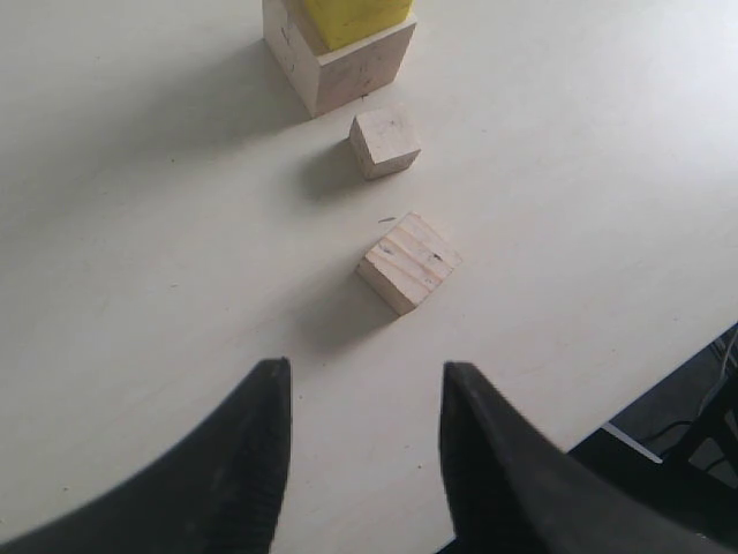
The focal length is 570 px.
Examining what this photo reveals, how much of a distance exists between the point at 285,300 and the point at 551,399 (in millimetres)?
211

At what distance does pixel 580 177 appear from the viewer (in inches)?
18.64

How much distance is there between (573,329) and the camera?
0.44 meters

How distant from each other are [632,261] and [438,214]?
163 millimetres

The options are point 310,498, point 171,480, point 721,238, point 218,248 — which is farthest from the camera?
point 721,238

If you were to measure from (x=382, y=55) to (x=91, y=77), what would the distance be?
0.22m

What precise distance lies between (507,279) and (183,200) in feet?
0.83

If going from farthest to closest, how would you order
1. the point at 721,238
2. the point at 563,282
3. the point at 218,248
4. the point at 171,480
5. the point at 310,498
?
the point at 721,238, the point at 563,282, the point at 218,248, the point at 310,498, the point at 171,480

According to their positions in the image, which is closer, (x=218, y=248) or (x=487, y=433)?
(x=487, y=433)

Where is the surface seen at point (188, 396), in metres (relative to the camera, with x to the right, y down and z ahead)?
(-0.121, 0.099, 0.387)

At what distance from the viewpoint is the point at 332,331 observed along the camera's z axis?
1.353ft

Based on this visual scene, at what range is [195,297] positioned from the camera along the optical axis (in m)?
0.40

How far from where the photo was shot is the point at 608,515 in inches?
2.63

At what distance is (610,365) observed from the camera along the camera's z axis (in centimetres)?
43.9

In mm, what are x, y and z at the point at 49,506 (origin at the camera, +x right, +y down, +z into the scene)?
(-200, 160, 361)

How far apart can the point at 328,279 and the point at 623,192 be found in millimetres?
258

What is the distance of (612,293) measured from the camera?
1.486ft

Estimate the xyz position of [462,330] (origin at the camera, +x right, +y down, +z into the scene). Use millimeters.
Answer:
(72, 60, 428)

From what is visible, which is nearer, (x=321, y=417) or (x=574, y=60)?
(x=321, y=417)

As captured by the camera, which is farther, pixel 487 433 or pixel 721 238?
pixel 721 238

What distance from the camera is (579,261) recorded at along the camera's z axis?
17.93 inches

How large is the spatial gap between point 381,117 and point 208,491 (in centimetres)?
37.1

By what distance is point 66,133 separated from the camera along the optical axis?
0.42 metres
